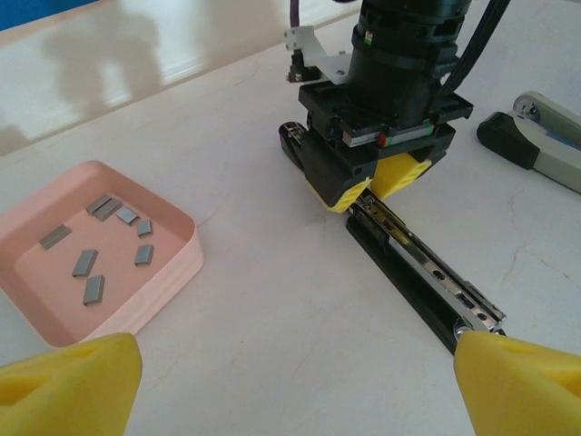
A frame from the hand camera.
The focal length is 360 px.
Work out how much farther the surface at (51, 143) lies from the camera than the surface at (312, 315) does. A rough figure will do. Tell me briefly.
Close to 206 mm.
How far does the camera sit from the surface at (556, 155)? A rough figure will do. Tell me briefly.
Roughly 309 mm from the viewpoint.
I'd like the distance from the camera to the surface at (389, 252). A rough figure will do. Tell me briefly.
About 276 mm.
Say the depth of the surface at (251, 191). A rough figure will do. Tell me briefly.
The depth is 365 mm.
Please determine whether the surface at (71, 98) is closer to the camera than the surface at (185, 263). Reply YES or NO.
NO
